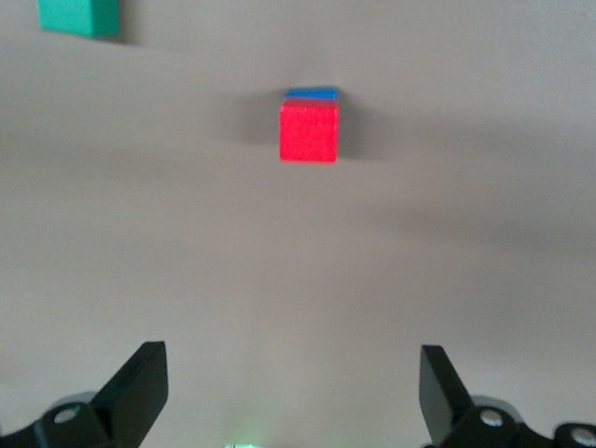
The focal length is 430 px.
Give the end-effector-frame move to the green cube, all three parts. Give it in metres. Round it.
0.21 to the left, 0.20 up and 0.24 forward

